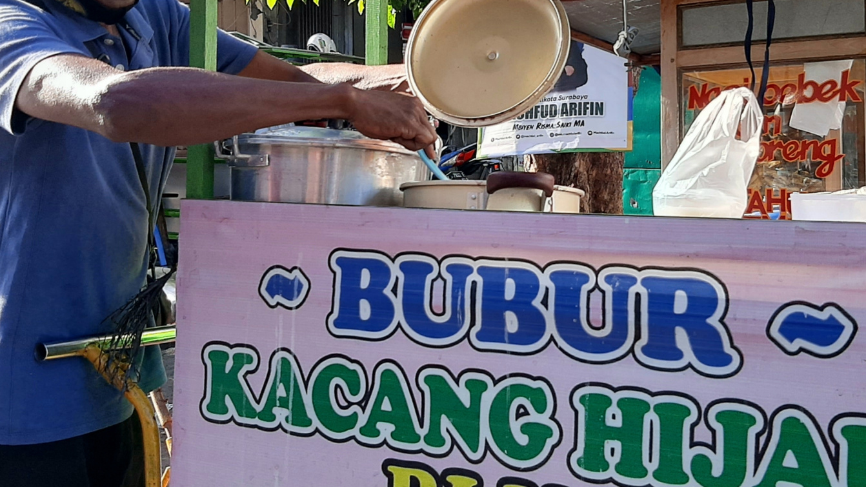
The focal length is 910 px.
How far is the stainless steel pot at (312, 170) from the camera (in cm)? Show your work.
Edges: (226, 159), (426, 167)
Physical size ≈ 36.0 cm
Size in the image = √((426 - 226)² + (167 - 159)²) = 200 px
Depth = focal length · physical size / size in the image = 910 · 36.0 / 200 = 163.8 cm
